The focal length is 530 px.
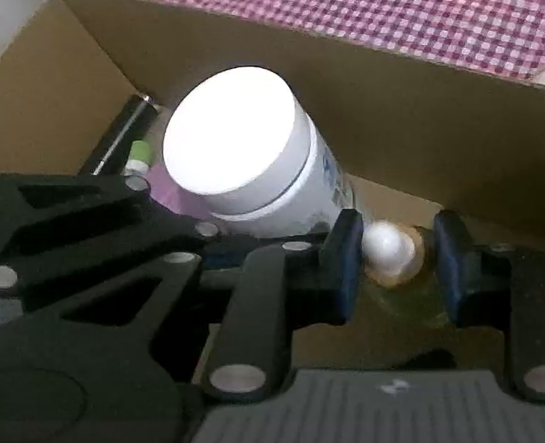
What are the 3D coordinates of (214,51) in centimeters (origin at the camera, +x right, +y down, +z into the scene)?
(-3.0, -8.2, 25.6)

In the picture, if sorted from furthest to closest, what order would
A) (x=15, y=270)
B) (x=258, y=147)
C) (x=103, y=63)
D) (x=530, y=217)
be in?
(x=103, y=63)
(x=530, y=217)
(x=258, y=147)
(x=15, y=270)

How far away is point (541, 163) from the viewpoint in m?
0.18

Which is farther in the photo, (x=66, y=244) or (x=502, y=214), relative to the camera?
(x=502, y=214)

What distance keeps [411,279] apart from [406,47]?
0.22 meters

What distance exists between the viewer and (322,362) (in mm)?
261

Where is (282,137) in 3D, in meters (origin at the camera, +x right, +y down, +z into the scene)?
(0.003, -0.028, 0.181)

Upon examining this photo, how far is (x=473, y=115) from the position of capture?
182mm

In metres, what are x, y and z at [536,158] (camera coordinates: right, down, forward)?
(0.098, -0.021, 0.182)

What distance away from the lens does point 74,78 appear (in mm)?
326

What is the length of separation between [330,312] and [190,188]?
4.07 inches

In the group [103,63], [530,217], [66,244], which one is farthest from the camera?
[103,63]

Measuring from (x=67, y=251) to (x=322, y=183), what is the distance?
9.6 centimetres

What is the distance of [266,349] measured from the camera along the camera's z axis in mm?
71

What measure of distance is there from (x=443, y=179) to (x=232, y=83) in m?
0.11

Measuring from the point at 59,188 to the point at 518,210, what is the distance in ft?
0.61

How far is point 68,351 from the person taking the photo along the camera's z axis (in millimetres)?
68

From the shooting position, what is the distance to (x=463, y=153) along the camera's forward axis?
8.21 inches

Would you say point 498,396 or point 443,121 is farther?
point 443,121

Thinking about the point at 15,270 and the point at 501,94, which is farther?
the point at 501,94

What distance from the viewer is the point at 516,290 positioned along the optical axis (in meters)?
0.08

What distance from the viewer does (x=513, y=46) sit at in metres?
0.28

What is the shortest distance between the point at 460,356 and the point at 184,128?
15.5cm
